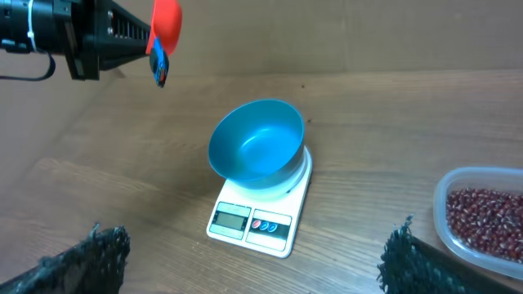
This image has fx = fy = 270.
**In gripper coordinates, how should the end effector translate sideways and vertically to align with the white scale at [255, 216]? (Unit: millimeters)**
8 millimeters to the left, 210 millimeters down

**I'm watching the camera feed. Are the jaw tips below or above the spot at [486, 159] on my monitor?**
below

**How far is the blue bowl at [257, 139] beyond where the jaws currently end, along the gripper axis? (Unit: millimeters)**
395 millimeters

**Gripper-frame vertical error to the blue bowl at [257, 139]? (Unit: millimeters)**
128 millimeters down

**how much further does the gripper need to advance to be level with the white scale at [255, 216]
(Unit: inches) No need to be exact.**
11 inches

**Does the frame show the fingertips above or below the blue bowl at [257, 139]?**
below

